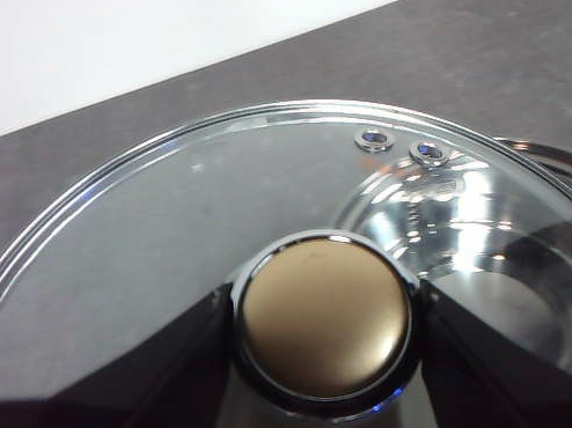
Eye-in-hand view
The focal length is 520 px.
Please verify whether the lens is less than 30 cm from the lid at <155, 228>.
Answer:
Yes.
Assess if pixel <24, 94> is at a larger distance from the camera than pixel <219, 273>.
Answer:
Yes.
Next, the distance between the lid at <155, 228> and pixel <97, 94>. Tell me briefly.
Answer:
Estimated: 69.2 cm.
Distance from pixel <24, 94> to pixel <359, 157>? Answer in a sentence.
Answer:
That's roughly 72.3 cm.
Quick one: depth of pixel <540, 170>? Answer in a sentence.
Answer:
It's 17.2 cm away.
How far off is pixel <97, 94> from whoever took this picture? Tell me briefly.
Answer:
About 80.0 cm.
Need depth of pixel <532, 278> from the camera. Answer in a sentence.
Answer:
That's 16.6 cm.
